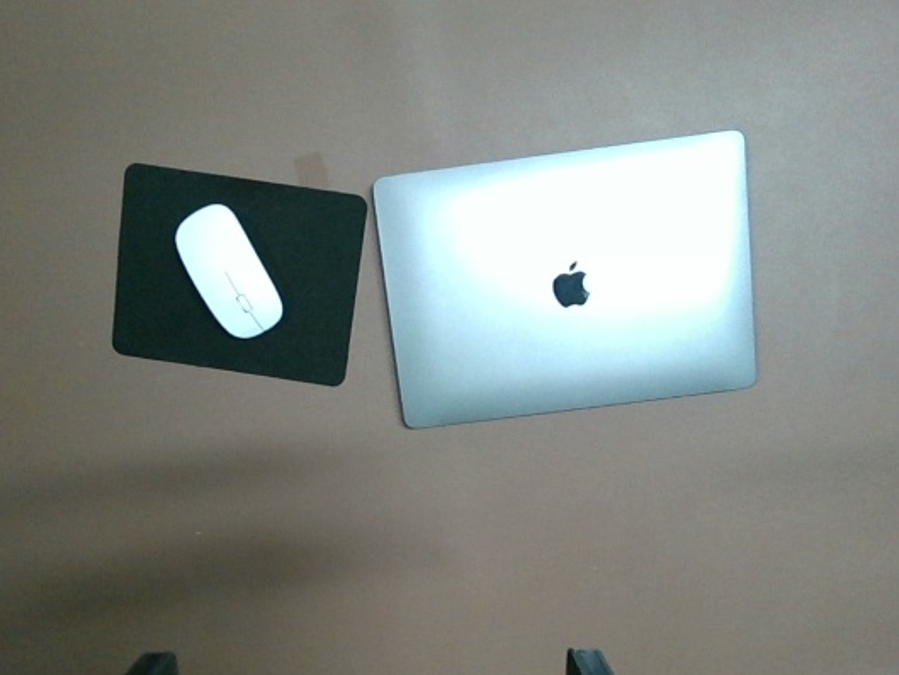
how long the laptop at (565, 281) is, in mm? 302 mm.
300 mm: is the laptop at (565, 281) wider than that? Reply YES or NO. NO.
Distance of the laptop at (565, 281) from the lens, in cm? 54.8 cm.
